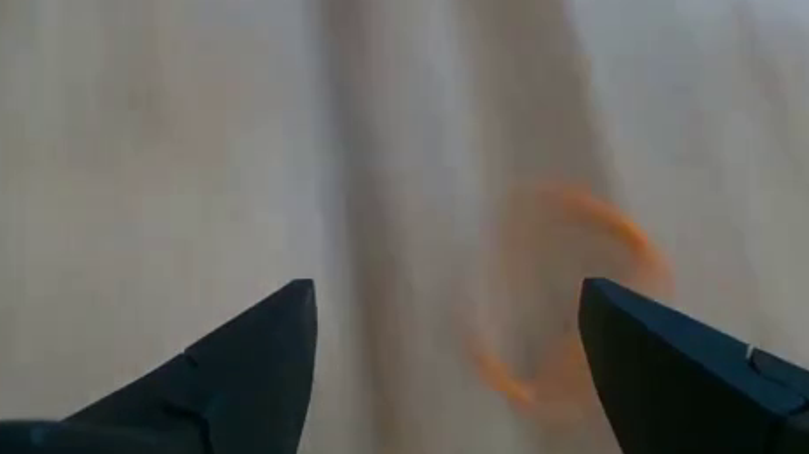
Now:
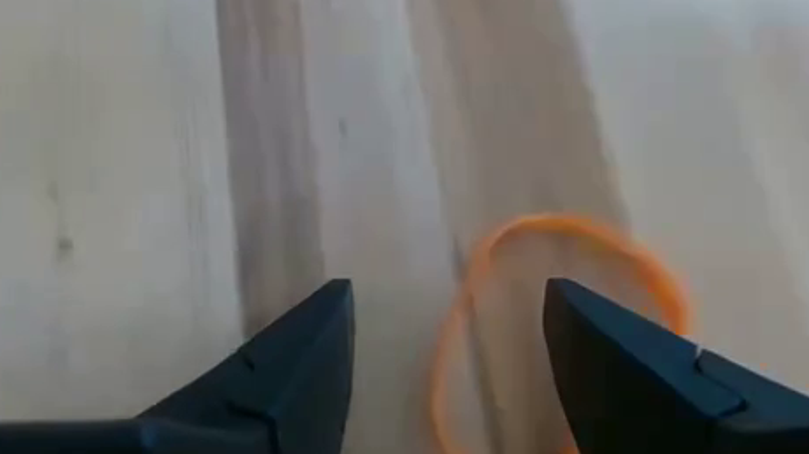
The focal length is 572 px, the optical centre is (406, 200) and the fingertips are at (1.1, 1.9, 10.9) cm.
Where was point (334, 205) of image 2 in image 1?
[395, 184]
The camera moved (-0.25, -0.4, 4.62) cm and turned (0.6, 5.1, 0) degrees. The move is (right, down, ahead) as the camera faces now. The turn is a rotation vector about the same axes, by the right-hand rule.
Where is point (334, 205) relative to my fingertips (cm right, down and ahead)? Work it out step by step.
In image 1: (395, 184)
Lens distortion: small, but the parallax is too slight for a reliable depth
Depth by eye ≈ 11.9 cm
Right of the camera = (x - centre x) × depth / focal length = (334 - 406) × 11.9 / 572 = -1.5 cm
Down from the camera = (y - centre y) × depth / focal length = (205 - 200) × 11.9 / 572 = 0.1 cm
From the fingertips = (right, down, depth) - fingertips = (-1.5, 0.1, 11.9) - (1.1, 1.9, 10.9) = (-2.6, -1.8, 1.0) cm
Between the fingers? no
